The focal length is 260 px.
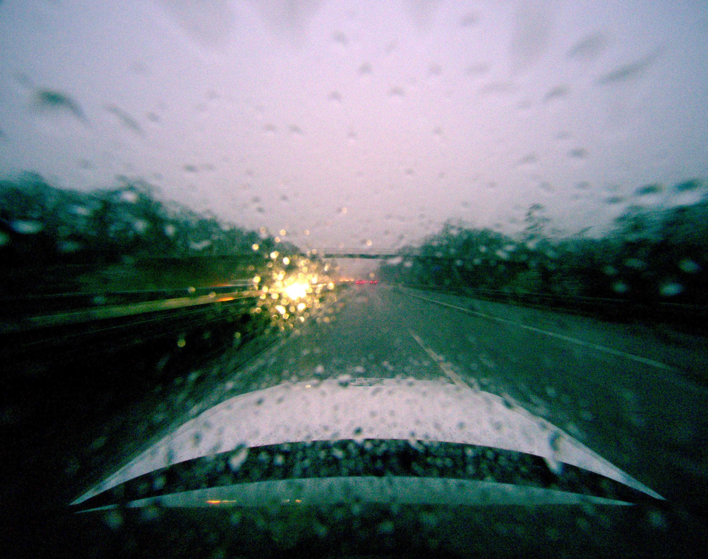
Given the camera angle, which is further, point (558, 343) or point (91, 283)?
point (91, 283)

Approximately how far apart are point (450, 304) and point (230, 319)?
40.0 feet

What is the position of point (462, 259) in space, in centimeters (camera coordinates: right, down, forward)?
(1688, -297, 4310)

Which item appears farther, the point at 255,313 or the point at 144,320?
the point at 255,313

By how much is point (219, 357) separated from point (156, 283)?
4164 centimetres

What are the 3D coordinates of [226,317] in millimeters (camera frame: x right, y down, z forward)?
(-4371, 1281, 8743)

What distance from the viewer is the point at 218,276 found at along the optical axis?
139ft

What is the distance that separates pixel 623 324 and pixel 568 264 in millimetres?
40129

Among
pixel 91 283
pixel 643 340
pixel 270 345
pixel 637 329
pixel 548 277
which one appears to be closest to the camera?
pixel 270 345

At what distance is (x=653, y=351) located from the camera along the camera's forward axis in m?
5.57

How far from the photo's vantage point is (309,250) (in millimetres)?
42373

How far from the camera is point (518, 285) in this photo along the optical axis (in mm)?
38665

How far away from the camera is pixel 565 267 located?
133ft

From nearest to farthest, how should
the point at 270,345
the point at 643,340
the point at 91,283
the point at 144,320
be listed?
the point at 144,320, the point at 270,345, the point at 643,340, the point at 91,283

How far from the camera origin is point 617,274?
1367 inches

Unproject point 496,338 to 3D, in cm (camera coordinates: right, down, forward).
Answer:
(339, 148, 654)

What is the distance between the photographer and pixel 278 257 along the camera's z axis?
143 ft

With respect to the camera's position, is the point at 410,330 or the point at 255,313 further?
the point at 255,313

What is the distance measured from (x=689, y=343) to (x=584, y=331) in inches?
74.3

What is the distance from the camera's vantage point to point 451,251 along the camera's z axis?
42.3m

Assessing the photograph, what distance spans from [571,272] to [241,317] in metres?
46.9

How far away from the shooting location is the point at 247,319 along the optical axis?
897 centimetres

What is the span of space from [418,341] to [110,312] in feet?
20.1
